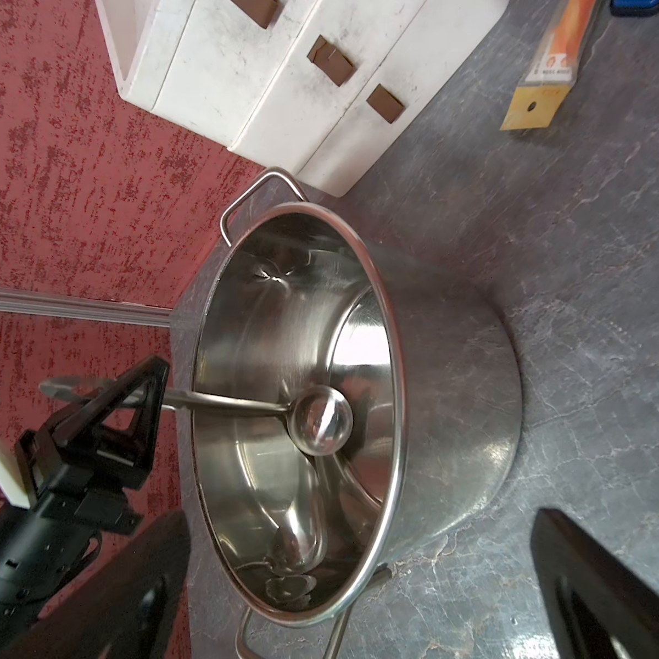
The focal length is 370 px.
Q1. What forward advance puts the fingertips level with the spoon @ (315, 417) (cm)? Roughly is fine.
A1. 25 cm

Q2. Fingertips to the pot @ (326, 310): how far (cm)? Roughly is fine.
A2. 32 cm

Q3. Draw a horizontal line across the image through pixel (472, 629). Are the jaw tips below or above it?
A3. above

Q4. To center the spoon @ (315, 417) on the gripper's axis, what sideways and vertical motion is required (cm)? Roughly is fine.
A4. left 5 cm, down 17 cm

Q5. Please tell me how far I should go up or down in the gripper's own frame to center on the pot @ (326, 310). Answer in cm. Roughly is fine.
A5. down 8 cm

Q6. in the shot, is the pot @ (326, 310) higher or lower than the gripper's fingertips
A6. higher

